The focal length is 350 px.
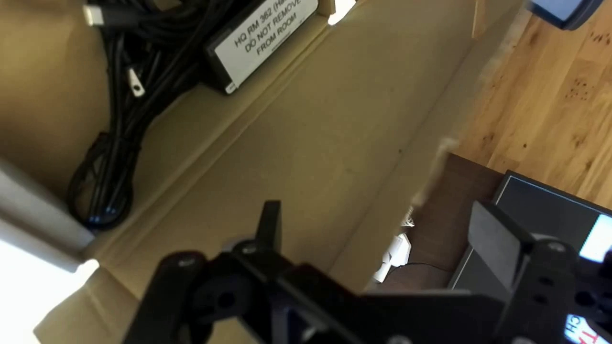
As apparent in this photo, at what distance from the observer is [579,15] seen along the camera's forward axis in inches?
40.90

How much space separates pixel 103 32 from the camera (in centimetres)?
18.3

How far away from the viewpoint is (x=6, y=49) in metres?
0.159

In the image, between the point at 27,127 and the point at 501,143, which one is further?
the point at 501,143

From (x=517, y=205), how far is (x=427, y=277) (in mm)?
392

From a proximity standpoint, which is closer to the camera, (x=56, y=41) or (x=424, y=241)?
(x=56, y=41)

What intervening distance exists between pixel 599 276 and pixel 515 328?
2.41 inches

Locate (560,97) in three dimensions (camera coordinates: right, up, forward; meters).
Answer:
(1.077, 0.323, 1.503)

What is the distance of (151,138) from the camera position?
0.238m

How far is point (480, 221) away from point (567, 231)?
4.016ft

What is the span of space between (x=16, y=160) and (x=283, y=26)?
0.181 meters

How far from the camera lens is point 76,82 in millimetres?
190

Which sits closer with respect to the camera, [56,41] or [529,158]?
[56,41]

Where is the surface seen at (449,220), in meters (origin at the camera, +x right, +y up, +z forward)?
(0.515, -0.175, 1.278)

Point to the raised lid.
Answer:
(334, 157)

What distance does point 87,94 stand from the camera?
19.8 cm

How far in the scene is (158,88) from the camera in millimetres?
209

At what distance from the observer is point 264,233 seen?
0.127 metres
